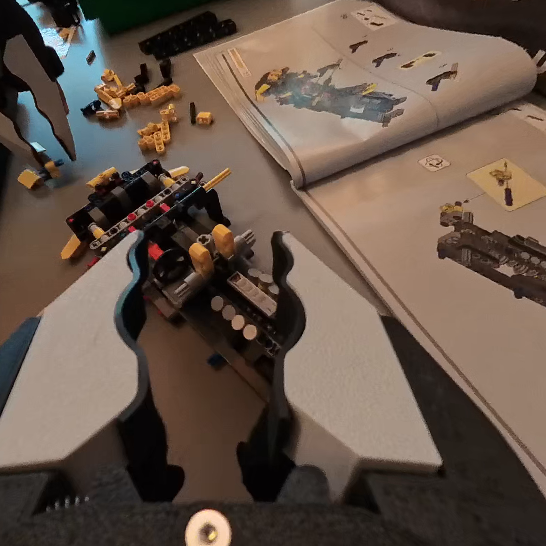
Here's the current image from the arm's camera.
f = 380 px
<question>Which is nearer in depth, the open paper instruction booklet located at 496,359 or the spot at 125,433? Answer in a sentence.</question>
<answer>The spot at 125,433 is closest.</answer>
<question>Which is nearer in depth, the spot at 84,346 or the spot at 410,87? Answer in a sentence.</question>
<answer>The spot at 84,346 is closest.</answer>
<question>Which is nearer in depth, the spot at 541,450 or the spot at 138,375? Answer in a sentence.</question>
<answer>The spot at 138,375 is closest.</answer>
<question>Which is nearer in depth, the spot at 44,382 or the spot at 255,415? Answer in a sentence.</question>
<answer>The spot at 44,382 is closest.</answer>
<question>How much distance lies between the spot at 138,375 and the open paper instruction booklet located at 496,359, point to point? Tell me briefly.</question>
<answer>Around 7.8 in.</answer>
